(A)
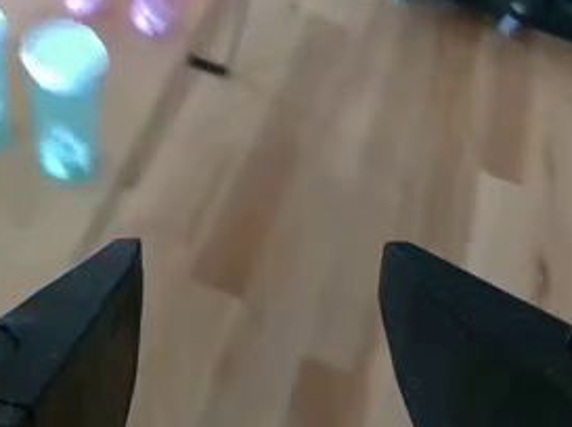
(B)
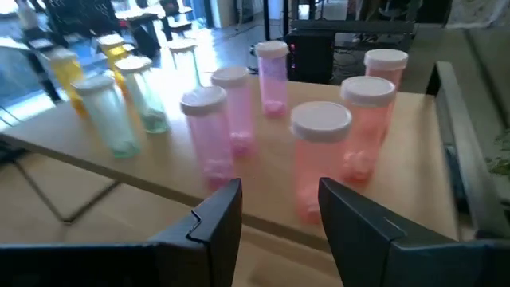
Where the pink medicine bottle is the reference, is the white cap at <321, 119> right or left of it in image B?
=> Right
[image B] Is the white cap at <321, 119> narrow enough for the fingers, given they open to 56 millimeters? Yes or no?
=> Yes
